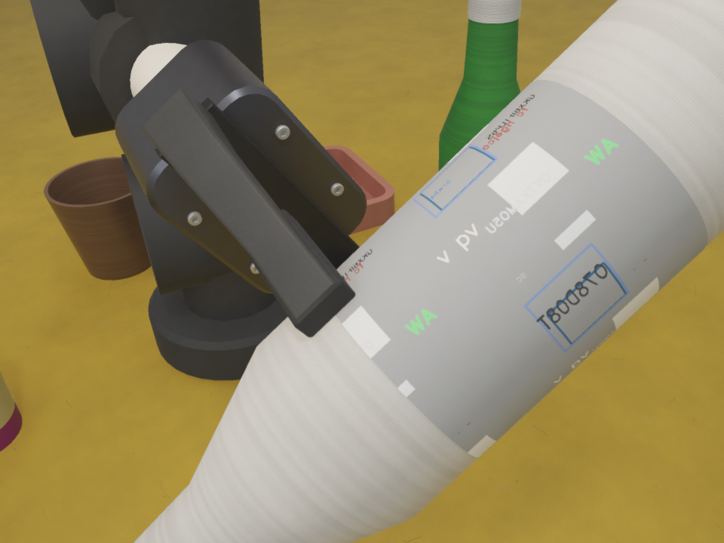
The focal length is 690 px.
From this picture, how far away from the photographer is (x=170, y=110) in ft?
0.672

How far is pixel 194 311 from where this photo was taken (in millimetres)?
476

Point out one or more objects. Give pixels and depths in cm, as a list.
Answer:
- cup (99, 224): 53.3 cm

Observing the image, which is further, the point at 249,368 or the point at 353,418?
the point at 249,368

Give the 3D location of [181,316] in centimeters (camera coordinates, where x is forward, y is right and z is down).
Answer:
(47.6, -12.4, 3.1)

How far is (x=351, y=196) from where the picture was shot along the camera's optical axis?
0.267 meters

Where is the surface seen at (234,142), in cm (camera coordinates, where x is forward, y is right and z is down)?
(22.5, -4.1, -4.2)

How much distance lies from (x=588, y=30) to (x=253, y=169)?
4.50 inches

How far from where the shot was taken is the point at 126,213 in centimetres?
53.8

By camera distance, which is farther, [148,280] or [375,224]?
[375,224]

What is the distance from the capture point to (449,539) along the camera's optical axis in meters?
0.367

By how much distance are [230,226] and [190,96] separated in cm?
5.2

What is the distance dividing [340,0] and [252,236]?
1.193 m

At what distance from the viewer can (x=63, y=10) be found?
1.125 ft

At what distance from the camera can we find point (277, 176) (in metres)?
0.240

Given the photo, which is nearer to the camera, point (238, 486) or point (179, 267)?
point (238, 486)

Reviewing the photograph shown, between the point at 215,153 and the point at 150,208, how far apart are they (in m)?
0.231

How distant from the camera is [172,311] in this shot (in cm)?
48.0
